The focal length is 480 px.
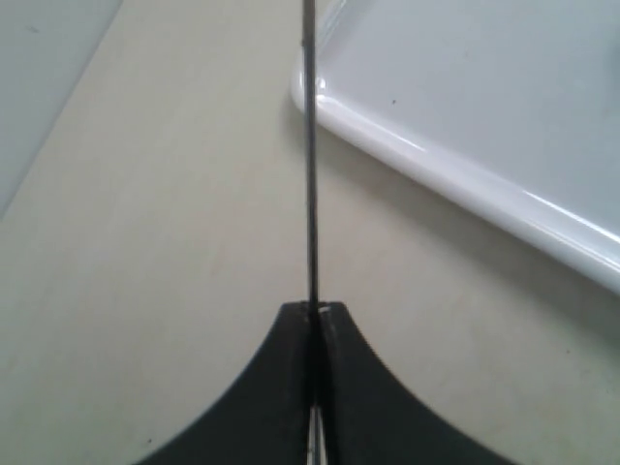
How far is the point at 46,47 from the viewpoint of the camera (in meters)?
0.339

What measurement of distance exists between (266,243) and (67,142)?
0.200 metres

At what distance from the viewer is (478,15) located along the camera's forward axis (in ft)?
0.689

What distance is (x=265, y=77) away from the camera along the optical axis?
0.864 ft

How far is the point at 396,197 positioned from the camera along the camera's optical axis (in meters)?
0.203

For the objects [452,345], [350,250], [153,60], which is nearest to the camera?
[452,345]

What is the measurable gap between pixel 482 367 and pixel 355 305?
54mm

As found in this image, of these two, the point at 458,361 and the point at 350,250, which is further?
the point at 350,250

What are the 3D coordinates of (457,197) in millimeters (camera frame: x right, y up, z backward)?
(58, 5, -187)

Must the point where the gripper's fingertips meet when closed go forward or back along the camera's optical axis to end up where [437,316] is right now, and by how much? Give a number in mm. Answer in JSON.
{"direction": "forward", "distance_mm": 61}

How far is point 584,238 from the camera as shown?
163 millimetres

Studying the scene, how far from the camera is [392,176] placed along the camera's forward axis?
20.7 cm

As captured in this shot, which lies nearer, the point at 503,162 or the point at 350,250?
the point at 503,162

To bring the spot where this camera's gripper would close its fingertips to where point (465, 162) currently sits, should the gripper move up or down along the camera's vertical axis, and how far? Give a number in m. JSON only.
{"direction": "up", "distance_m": 0.052}

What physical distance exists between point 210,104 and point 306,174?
0.090m

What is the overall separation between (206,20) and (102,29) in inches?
4.29

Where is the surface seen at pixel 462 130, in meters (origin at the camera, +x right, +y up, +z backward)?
(0.064, 0.033, -0.198)

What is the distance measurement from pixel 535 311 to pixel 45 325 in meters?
0.275

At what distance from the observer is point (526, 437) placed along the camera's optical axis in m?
0.156

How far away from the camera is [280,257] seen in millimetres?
224

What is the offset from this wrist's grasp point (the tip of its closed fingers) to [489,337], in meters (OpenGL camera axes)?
(0.062, -0.013, -0.050)

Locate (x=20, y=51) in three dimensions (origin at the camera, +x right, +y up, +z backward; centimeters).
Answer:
(-19.6, 10.9, -32.8)

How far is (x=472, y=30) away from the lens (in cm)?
20.9

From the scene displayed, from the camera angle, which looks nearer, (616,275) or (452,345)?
(616,275)

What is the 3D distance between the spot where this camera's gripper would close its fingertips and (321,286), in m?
0.089

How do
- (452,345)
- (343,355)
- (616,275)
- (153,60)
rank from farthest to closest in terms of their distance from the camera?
(153,60)
(452,345)
(616,275)
(343,355)

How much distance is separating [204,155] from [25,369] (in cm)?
17.1
